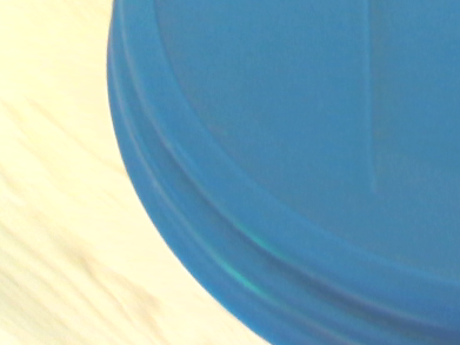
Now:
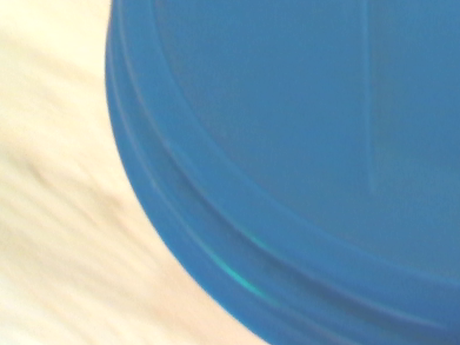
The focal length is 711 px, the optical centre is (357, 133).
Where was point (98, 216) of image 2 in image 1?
[134, 313]
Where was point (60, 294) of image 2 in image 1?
out of view
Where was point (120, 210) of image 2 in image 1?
[157, 310]
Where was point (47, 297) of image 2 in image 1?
out of view
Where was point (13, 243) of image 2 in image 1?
[48, 327]
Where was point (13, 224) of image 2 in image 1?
[52, 309]
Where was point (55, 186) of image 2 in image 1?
[100, 278]
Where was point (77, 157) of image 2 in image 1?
[126, 252]
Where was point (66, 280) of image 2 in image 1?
out of view
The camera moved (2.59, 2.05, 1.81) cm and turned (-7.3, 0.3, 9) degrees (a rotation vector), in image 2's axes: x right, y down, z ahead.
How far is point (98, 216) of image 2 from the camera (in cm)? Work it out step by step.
Match in image 1: (134, 313)
Lens distortion: small
Without the rotation = (134, 313) rotated by (7.3, -0.3, -9) degrees = (159, 251)
Shift in x = 159 − 98 = 61 px
Pixels from centre = 159 − 357 = -198 px
Depth = (focal length × move right − pixels from centre × move ahead) / shift = (711 × 2.59 − (-198) × 1.81) / 61 = (1841.49 − (-358.38)) / 61 = 2199.87 / 61 = 36.1 cm
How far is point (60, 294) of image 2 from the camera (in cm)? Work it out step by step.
Match in image 1: out of view, so can't triangulate
Depth ≈ 36.2 cm
